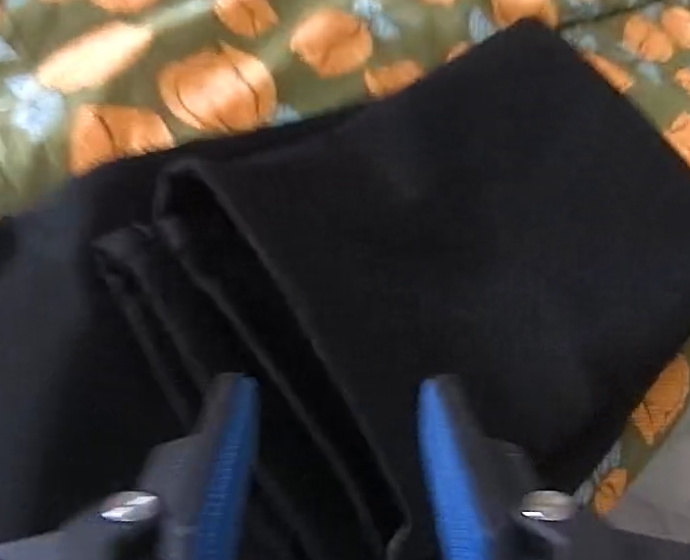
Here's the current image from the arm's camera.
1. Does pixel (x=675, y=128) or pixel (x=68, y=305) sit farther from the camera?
pixel (x=675, y=128)
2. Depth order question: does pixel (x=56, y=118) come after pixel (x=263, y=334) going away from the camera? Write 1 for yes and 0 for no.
1
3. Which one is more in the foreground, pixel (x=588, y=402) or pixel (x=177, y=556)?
pixel (x=177, y=556)
